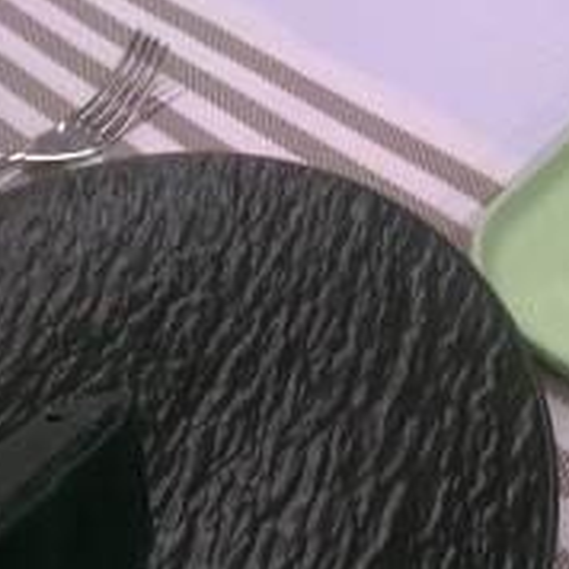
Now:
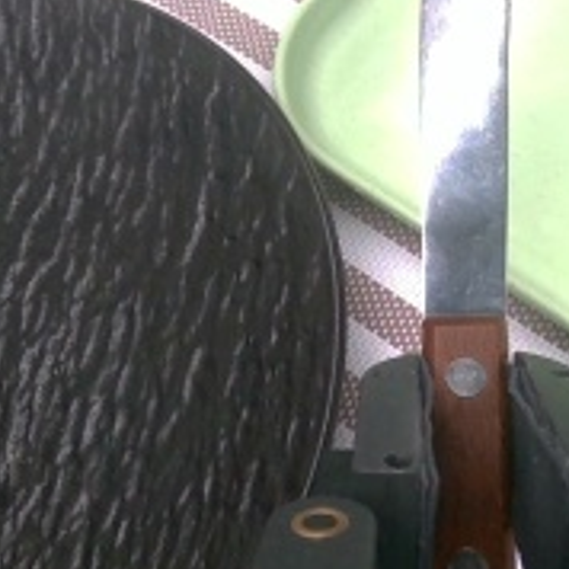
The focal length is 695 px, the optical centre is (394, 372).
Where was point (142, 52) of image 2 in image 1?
[357, 223]
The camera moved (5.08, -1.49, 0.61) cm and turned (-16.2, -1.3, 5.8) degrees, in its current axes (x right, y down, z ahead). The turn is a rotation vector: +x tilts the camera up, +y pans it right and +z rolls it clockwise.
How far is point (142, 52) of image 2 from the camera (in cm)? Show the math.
Match in image 1: (357, 223)
Lens distortion: small
With the camera's turn undone = (357, 223) rotated by (16.2, 1.3, -5.8) degrees = (343, 3)
Parallax in x = 343 - 142 = 201 px
Pixels from centre = 343 - 394 = -51 px
Depth = (focal length * move right - pixels from centre * move ahead) / parallax = (695 * 5.08 - (-51) * 0.61) / 201 = (3530.6 - (-31.11)) / 201 = 3561.71 / 201 = 17.7 cm
